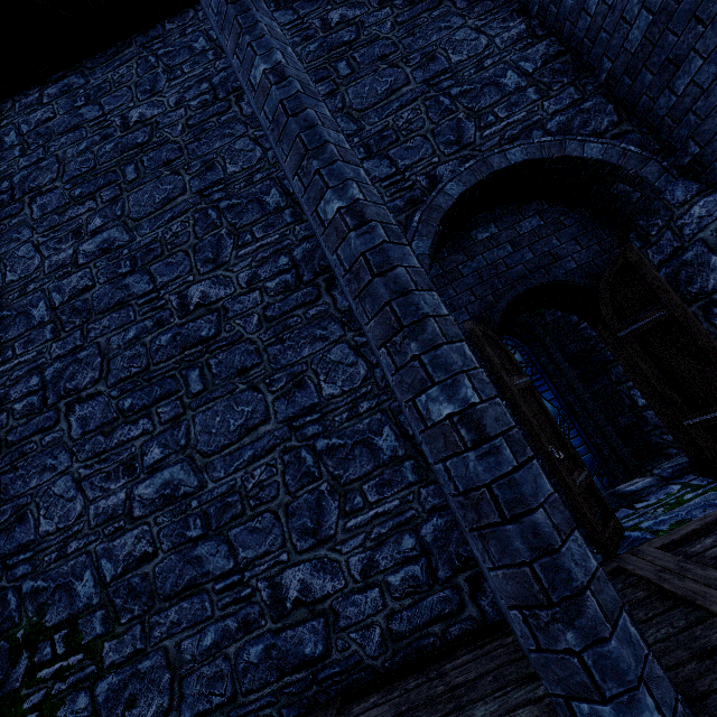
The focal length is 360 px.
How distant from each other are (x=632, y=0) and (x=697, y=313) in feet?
11.4

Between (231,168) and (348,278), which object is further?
(231,168)

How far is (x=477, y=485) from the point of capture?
1820 millimetres

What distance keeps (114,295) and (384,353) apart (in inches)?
169

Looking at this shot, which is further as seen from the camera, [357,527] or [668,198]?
[668,198]

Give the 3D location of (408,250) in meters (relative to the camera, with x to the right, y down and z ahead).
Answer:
(0.33, -0.71, 2.37)

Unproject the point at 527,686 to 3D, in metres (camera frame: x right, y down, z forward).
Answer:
(1.07, 2.08, 2.28)

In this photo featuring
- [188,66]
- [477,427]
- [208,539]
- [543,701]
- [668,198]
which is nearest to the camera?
[477,427]

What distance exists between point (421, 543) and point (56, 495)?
4069 millimetres

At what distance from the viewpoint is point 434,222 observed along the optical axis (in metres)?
4.22

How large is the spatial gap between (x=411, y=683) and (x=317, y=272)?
404 centimetres

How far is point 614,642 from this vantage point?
1550 millimetres

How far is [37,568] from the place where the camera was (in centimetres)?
385

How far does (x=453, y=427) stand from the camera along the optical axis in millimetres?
1891

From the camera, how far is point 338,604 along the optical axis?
3340 millimetres

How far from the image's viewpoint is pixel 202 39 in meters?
5.90

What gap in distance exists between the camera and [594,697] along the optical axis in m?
1.52

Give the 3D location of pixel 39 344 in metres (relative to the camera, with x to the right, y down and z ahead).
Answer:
(-4.15, -0.18, 4.67)

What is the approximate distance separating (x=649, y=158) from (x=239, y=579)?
633cm

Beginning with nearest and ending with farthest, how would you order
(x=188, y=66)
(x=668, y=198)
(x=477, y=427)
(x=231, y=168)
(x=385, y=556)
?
(x=477, y=427), (x=385, y=556), (x=668, y=198), (x=231, y=168), (x=188, y=66)

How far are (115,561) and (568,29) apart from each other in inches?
326

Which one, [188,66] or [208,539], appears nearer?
[208,539]

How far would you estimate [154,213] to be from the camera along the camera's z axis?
501 cm
